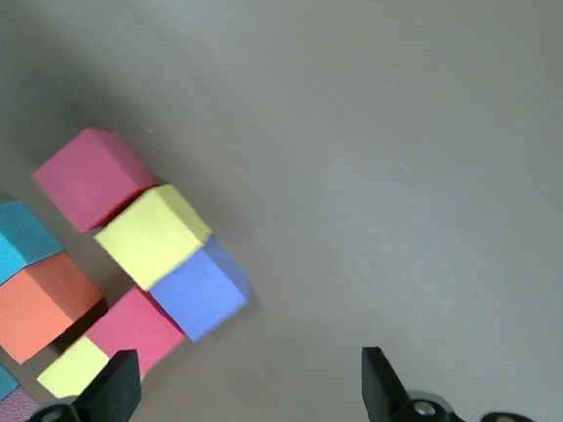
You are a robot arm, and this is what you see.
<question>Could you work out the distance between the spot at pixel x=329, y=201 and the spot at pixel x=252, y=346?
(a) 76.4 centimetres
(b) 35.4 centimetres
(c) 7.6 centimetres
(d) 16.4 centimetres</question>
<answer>(d)</answer>
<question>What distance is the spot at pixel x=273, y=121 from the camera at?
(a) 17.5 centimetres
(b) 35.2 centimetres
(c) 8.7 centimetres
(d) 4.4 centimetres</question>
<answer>(b)</answer>
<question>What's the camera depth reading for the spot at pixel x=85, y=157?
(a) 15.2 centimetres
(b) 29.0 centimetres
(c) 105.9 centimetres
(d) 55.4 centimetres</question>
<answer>(b)</answer>
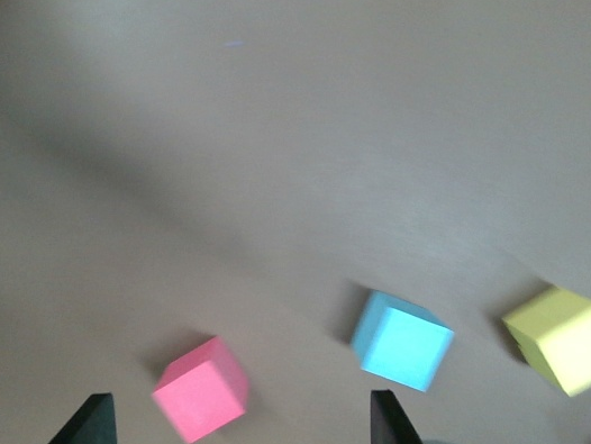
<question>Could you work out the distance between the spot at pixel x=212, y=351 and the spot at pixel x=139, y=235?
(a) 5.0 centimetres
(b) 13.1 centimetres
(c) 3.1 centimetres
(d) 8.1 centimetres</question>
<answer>(b)</answer>
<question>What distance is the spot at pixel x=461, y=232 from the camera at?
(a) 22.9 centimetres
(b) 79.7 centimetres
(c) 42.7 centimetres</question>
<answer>(c)</answer>
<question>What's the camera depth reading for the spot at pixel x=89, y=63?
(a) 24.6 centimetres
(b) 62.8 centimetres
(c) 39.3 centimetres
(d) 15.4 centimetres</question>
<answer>(c)</answer>
